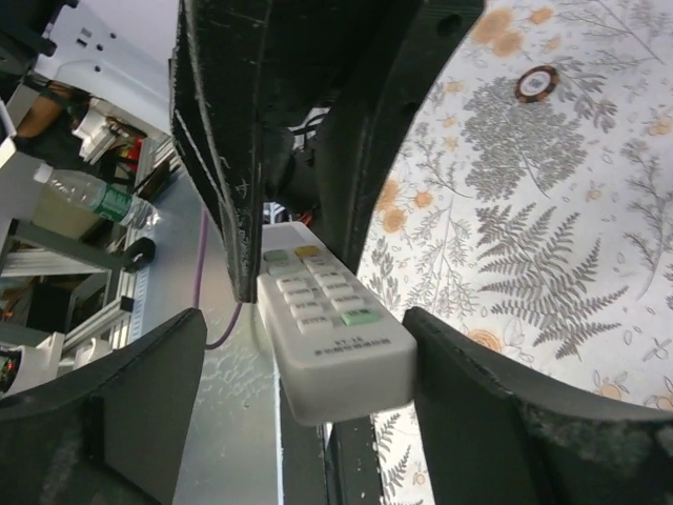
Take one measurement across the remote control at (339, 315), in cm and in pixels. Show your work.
Real span: about 3.6 cm
Opposite edges: (268, 338), (380, 303)
Span in pixels = sqrt((380 - 268)^2 + (338 - 303)^2) = 117 px
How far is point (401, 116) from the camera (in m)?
0.158
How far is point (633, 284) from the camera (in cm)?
32.5
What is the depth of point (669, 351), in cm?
29.7
